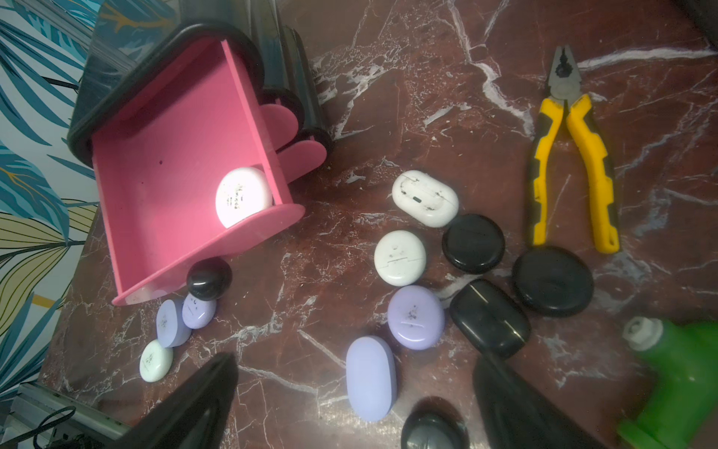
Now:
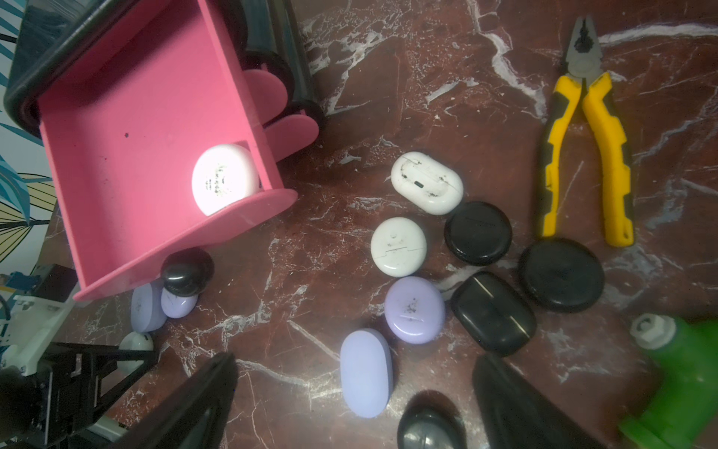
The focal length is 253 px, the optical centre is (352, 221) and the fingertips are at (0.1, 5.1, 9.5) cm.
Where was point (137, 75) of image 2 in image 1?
[172, 112]
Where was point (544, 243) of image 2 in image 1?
[535, 251]
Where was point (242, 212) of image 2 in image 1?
[256, 225]
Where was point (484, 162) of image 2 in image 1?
[478, 178]
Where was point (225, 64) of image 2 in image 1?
[245, 101]
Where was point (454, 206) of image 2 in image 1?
[450, 218]
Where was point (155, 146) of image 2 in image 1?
[184, 170]
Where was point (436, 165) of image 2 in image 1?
[433, 181]
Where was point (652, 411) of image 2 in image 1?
[647, 412]
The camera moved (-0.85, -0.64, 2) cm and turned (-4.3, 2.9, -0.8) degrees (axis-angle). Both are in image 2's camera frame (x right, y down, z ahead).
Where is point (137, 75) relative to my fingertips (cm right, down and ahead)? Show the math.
Same point in image 1: (172, 112)
Lens distortion: small
With the camera's turn undone = (172, 112) rotated by (4.3, -2.9, 0.8) degrees = (146, 81)
Parallax in x = 146 - 137 = 9 px, too small to triangulate
Estimated depth: about 20.5 cm
Right of the camera: about -17.5 cm
Down from the camera: about -11.0 cm
Offset = (right, down, depth) - fingertips = (-17.5, -11.0, 20.5) - (0.1, 5.1, 9.5) = (-17.6, -16.1, 11.0) cm
If I closed now, would that point be between the fingertips? no
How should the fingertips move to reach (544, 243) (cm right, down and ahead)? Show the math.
Same point in image 1: (535, 251)
Lens distortion: small
With the camera's turn undone = (535, 251) rotated by (4.3, -2.9, 0.8) degrees = (515, 234)
Parallax in x = 515 - 544 = -29 px
Pixels from centre = 515 - 352 = 163 px
Depth = (focal length * move right - pixels from centre * move ahead) / parallax = (253 * (-0.85) - 163 * 2) / (-29) = (-215.05 - 326) / (-29) = -541.05 / (-29) = 18.7 cm
Right of the camera = (x - centre x) * depth / focal length = (544 - 352) * 18.7 / 253 = 14.2 cm
Down from the camera = (y - centre y) * depth / focal length = (243 - 221) * 18.7 / 253 = 1.6 cm
Offset = (right, down, depth) - fingertips = (14.2, 1.6, 18.7) - (0.1, 5.1, 9.5) = (14.1, -3.5, 9.2) cm
If I closed now, would that point be between the fingertips? no
